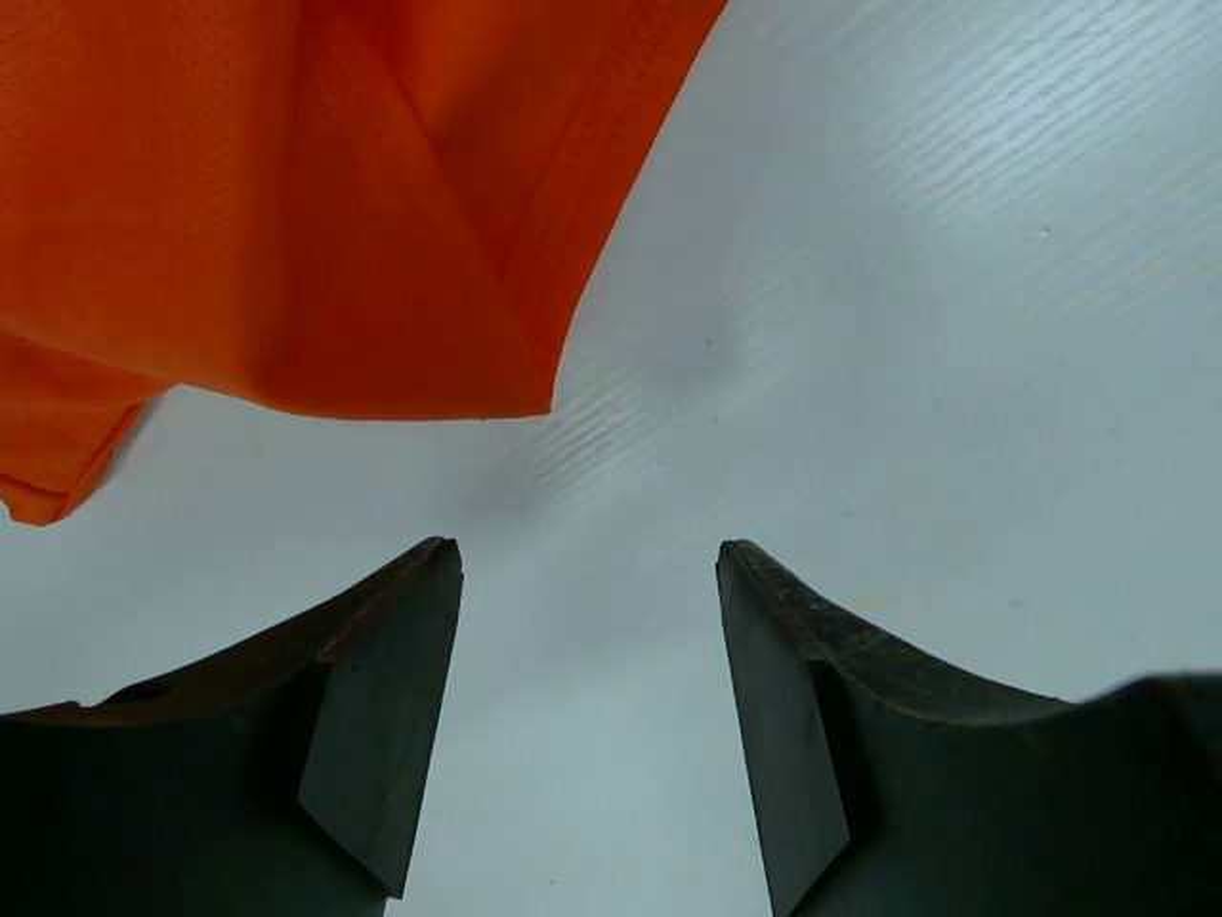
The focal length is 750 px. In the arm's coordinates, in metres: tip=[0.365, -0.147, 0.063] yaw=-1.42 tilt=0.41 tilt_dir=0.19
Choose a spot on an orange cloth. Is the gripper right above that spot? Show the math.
Orange cloth: pixel (333, 209)
Where the gripper would land: (596, 446)
Offset right in the image ≈ -0.048 m
Offset up in the image ≈ 0.063 m
Image right, in the arm's axes = (cos(yaw), sin(yaw)) = (cos(-1.42), sin(-1.42)) = (0.150, -0.989)
Image up, in the arm's axes = (-sin(yaw), cos(yaw)) = (0.989, 0.150)
Move = offset right × image right + offset up × image up = -0.048 × (0.150, -0.989) + 0.063 × (0.989, 0.150) = (0.055, 0.057) m
Goal = tip + move = (0.365, -0.147) + (0.055, 0.057) = (0.420, -0.090) m
Distance to move = √(0.055² + 0.057²) = 0.079 m
Lined up (within 0.02 m)? 0.079 ≥ 0.02, so no
